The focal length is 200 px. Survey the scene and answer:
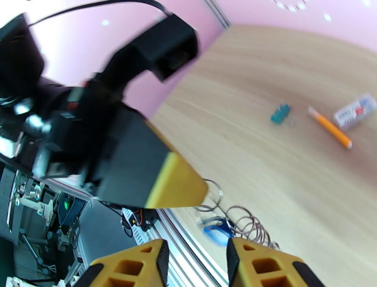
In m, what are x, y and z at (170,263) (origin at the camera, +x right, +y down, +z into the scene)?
(-0.060, 0.283, 0.430)

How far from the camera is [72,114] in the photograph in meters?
0.094

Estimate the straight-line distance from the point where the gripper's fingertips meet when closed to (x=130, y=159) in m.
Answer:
0.061

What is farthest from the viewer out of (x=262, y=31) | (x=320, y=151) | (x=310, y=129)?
(x=262, y=31)

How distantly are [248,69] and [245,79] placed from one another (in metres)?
0.042

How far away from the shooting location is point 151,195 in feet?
0.351

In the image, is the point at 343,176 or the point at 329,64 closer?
the point at 343,176

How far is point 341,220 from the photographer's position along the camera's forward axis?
10.24 inches

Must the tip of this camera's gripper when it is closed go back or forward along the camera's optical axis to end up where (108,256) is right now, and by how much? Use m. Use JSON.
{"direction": "back", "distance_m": 0.022}

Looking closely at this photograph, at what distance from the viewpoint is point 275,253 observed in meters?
0.069

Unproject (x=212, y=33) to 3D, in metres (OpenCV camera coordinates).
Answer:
(0.082, -0.542, 0.818)

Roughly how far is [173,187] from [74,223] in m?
0.979

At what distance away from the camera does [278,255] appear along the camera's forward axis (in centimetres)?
6.8

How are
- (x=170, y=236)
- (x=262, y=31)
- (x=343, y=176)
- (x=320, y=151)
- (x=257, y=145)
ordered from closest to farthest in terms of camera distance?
(x=343, y=176) → (x=320, y=151) → (x=257, y=145) → (x=170, y=236) → (x=262, y=31)

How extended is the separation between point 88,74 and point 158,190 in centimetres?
70.1

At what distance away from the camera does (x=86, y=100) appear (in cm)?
9.6

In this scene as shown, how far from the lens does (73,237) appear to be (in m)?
0.763

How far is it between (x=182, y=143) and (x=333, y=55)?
0.523 meters

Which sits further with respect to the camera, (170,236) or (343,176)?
(170,236)

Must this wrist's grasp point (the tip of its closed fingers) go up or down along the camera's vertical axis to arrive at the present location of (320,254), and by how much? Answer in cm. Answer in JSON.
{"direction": "down", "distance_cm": 13.9}

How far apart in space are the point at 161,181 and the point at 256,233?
320 mm

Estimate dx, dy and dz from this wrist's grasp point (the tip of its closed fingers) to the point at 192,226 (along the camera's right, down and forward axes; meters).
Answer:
(-0.008, 0.133, 0.358)

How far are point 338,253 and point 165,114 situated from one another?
2.193 feet

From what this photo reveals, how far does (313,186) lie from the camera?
1.064 feet

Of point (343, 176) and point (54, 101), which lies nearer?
point (54, 101)

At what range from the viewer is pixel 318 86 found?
1.305ft

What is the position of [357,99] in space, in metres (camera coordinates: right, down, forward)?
(0.375, -0.115, 0.318)
